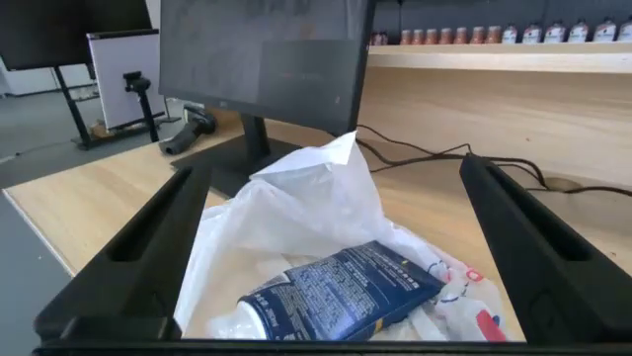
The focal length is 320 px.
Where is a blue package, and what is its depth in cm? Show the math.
Pixel: (337, 298)
Edge pixels: (265, 328), (422, 270)
Apparent size = sqrt((422 - 265)**2 + (328 - 270)**2) = 167 px
True size ~ 12.3 cm
Distance = focal length * true size / apparent size = 320 * 12.3 / 167 = 23.6 cm
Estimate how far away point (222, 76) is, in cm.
44.8
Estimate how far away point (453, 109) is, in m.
0.465
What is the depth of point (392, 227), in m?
0.286
